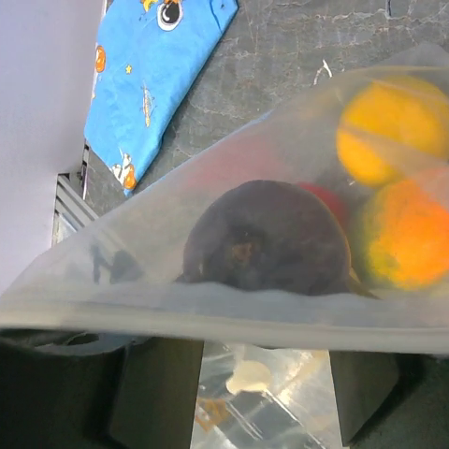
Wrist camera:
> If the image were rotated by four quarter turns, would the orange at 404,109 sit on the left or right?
right
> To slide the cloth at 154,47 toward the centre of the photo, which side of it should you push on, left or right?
left
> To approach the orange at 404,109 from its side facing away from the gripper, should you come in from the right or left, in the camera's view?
right
